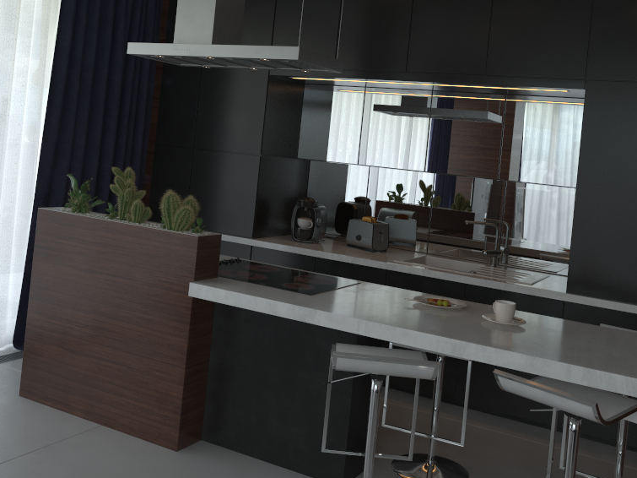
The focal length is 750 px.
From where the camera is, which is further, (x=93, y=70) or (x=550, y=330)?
(x=93, y=70)

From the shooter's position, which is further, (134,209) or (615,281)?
(615,281)

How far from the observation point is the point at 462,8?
425cm

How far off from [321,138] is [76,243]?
6.94ft

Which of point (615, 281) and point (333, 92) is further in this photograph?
point (333, 92)

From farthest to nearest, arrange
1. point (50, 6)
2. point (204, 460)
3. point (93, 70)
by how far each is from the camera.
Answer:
1. point (93, 70)
2. point (50, 6)
3. point (204, 460)

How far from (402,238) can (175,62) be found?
2074mm

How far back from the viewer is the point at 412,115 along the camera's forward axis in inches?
195

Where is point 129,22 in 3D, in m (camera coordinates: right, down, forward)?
(-1.31, -1.49, 5.04)

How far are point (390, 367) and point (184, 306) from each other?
114 cm

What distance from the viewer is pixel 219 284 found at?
3.39 m

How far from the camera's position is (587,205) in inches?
157

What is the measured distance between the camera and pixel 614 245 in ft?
12.9

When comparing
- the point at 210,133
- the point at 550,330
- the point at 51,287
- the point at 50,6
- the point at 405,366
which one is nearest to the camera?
the point at 405,366

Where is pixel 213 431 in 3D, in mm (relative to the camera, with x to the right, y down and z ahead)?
(-482, 877, 3597)

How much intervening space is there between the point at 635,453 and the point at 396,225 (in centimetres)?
205

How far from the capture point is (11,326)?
4770 mm

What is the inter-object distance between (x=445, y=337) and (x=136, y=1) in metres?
3.53

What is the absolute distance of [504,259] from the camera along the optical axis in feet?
16.1

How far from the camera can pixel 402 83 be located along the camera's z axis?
4580mm

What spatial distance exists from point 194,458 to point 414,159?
96.3 inches

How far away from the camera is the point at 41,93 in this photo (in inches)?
180

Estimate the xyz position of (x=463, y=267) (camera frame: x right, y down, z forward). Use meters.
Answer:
(0.95, 0.18, 4.91)
